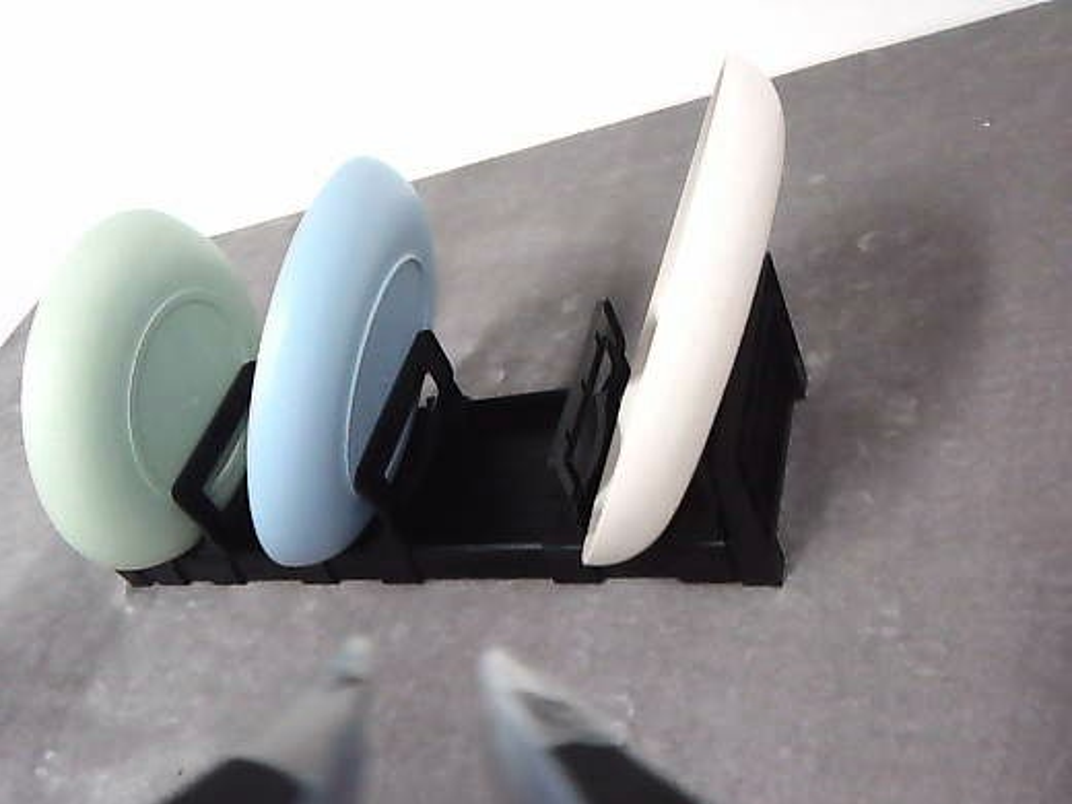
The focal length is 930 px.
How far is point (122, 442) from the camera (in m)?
0.481
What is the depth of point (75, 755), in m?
0.520
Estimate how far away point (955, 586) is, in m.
0.348
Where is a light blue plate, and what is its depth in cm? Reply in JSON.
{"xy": [355, 289], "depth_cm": 38.0}
